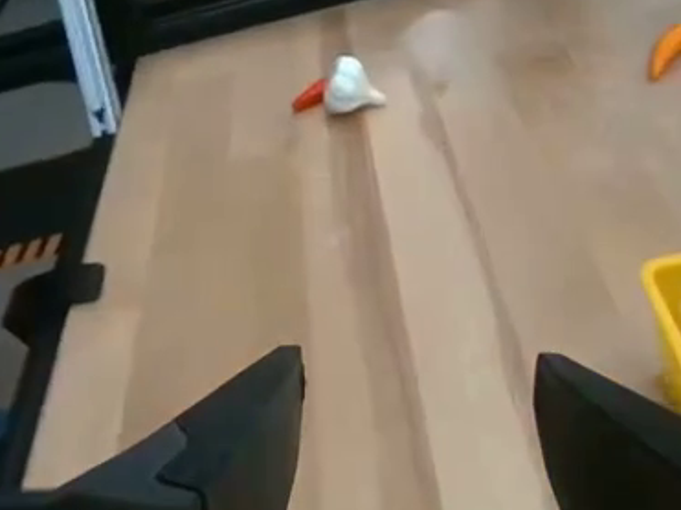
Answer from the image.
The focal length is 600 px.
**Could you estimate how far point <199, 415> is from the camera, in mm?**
approx. 76 mm

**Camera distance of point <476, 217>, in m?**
approx. 0.313 m

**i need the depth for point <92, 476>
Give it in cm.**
approx. 6.2 cm

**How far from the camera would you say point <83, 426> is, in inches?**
approx. 11.2 in

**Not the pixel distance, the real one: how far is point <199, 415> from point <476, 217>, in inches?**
approx. 10.1 in

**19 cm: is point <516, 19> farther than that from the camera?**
yep

